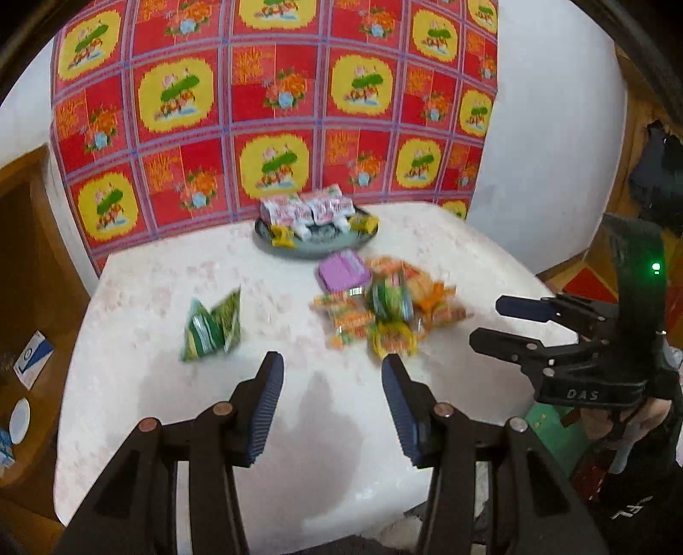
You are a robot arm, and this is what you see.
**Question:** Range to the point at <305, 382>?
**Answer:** About 19.7 cm from the camera.

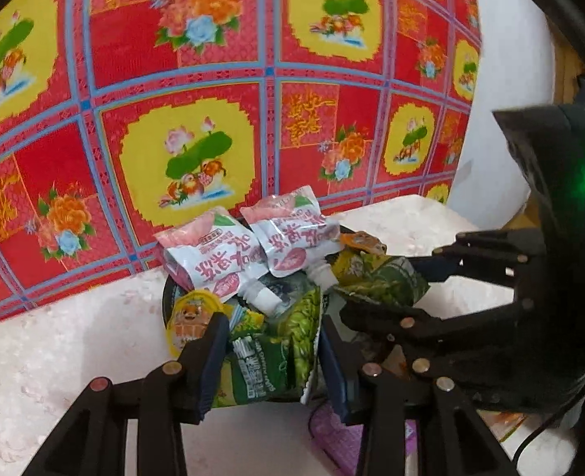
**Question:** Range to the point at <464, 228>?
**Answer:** About 27.0 cm from the camera.

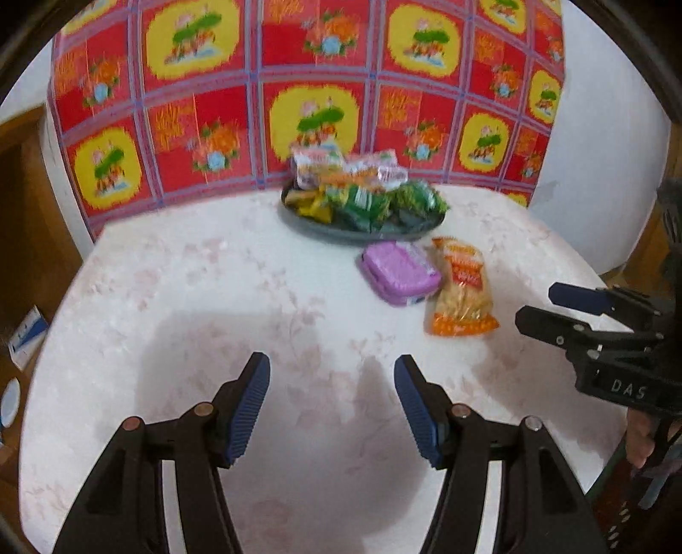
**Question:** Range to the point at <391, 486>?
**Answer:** About 9.4 cm from the camera.

